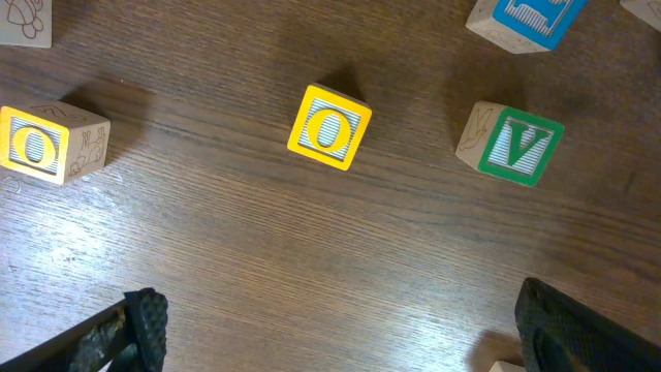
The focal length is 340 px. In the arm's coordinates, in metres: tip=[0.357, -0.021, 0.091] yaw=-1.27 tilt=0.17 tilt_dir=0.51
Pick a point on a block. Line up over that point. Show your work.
Block: pixel (510, 138)
Spot straight below the gripper: (335, 195)
Error right in the image ≈ 0.078 m
Error up in the image ≈ 0.038 m
Image right, in the arm's axes = (cos(yaw), sin(yaw)) = (cos(-1.27), sin(-1.27)) = (0.296, -0.955)
Image up, in the arm's axes = (-sin(yaw), cos(yaw)) = (0.955, 0.296)
Move = error right · image right + error up · image up = 0.078 · (0.296, -0.955) + 0.038 · (0.955, 0.296) = (0.059, -0.063) m
New position = tip + move = (0.357, -0.021) + (0.059, -0.063) = (0.416, -0.084) m
Length of the move = √(0.059² + (-0.063)²) = 0.086 m
Lined up before moving (within 0.02 m)? 0.086 ≥ 0.02, so no
